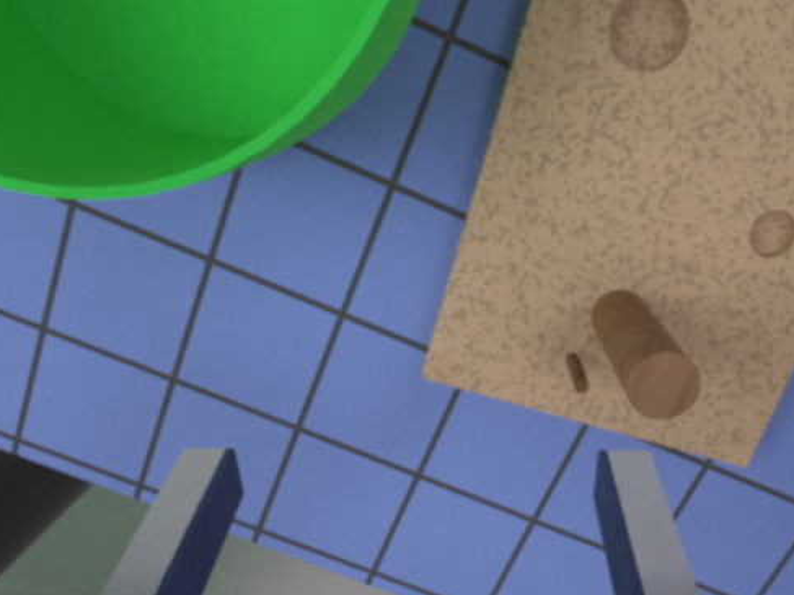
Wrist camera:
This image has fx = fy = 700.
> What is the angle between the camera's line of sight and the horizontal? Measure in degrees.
73
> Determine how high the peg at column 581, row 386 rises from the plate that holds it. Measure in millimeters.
23
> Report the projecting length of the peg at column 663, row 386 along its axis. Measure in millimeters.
57
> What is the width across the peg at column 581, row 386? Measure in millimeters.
4
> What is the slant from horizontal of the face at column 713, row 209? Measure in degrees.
0
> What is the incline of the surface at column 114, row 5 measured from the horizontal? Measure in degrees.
0
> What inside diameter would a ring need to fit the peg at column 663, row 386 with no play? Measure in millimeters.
17
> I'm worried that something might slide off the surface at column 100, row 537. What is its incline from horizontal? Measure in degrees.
0
